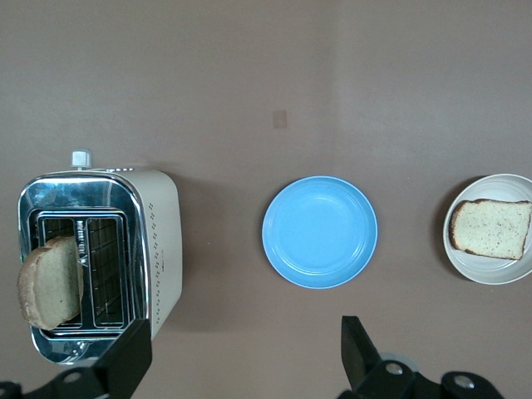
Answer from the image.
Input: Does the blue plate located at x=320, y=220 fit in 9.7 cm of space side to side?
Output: no
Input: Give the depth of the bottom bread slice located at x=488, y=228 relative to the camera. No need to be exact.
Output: 56 cm
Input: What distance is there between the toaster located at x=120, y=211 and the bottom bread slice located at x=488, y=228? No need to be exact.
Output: 59 cm
